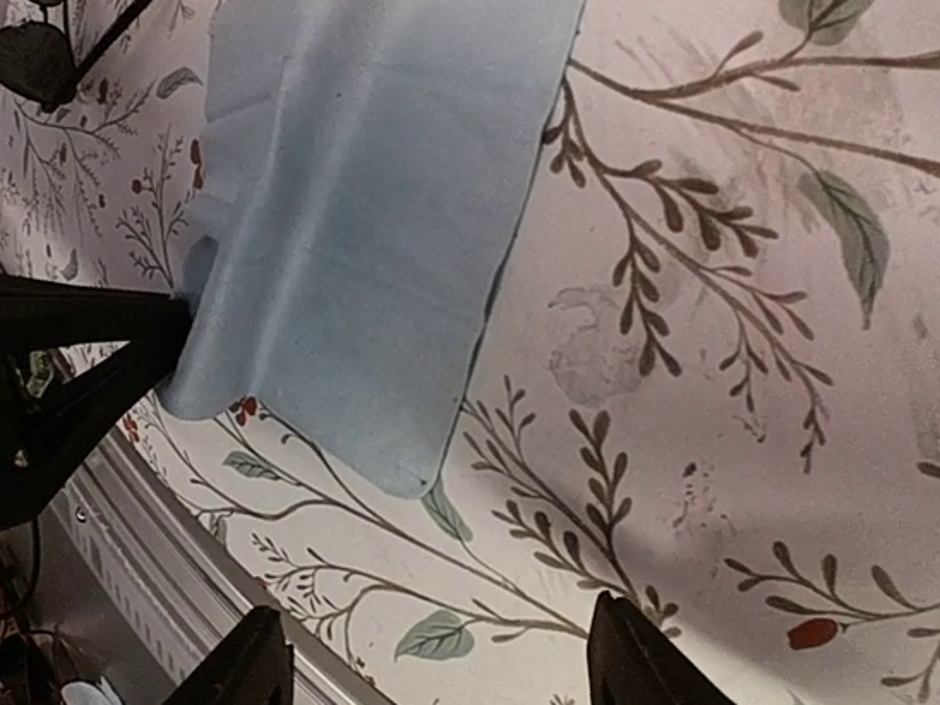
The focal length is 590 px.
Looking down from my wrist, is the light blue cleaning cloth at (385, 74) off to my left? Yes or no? Yes.
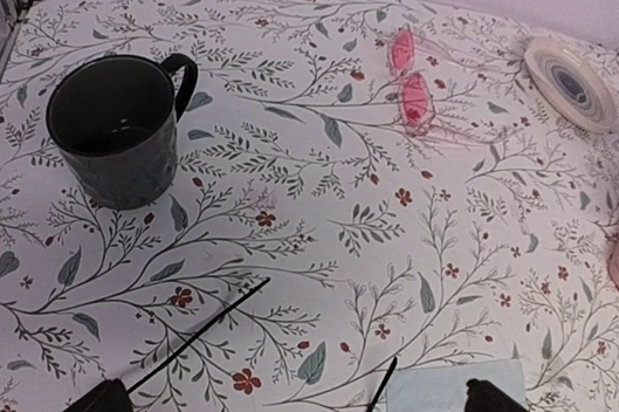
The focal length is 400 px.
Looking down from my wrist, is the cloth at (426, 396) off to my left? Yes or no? No.
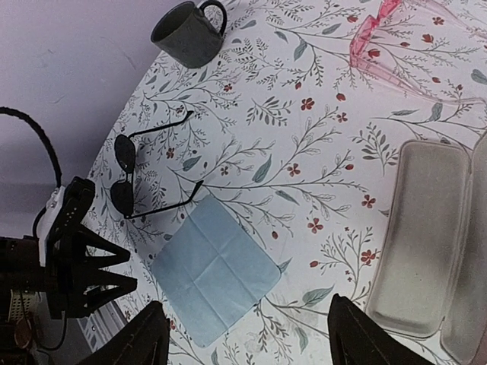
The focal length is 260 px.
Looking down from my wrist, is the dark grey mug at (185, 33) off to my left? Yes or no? Yes.
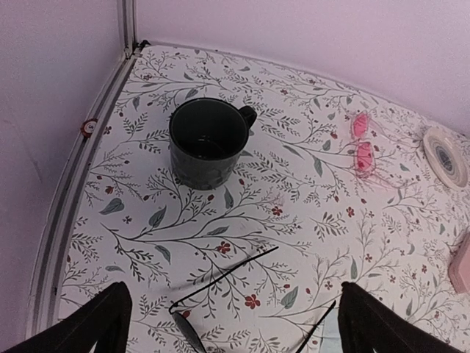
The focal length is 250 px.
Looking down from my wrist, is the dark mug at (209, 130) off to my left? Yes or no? Yes.
